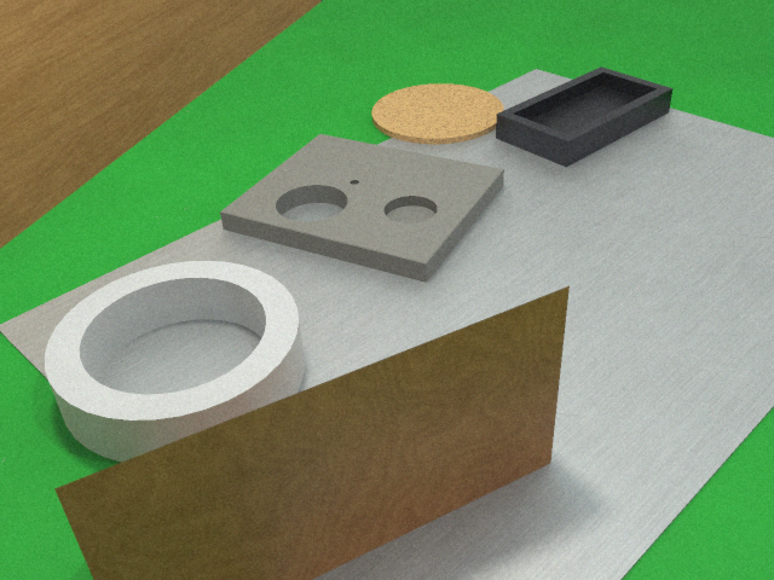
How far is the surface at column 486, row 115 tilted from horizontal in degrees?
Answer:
0 deg
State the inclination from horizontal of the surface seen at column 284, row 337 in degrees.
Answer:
0 deg
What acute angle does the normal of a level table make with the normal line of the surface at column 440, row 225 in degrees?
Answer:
0 deg
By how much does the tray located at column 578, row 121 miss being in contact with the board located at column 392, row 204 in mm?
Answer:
43 mm
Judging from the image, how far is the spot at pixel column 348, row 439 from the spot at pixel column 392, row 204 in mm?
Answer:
222 mm
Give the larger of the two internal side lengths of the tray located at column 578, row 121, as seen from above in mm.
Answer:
92 mm
